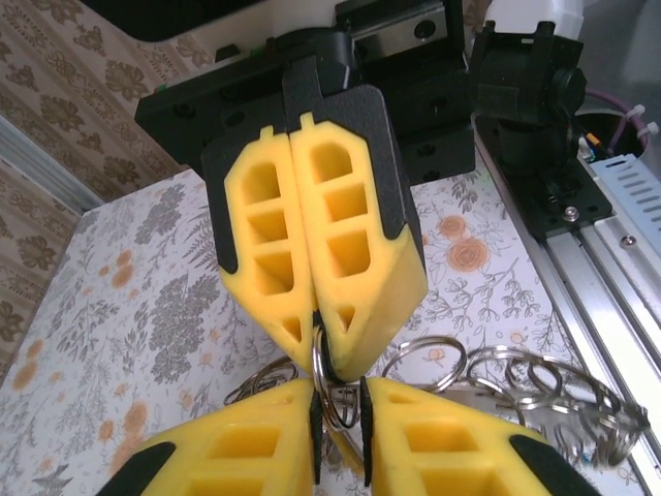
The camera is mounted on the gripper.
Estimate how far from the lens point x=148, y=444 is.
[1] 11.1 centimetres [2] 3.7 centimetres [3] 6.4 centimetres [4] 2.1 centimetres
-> 3
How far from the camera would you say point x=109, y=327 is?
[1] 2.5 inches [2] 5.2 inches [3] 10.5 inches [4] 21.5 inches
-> 4
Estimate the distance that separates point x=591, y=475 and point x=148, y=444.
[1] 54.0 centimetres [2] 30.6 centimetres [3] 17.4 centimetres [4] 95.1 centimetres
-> 2
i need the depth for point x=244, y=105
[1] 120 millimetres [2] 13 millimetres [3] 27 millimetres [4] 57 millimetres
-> 1
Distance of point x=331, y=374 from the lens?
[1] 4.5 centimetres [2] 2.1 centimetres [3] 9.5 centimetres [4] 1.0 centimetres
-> 3
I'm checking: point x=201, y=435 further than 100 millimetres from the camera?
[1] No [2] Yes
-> 1
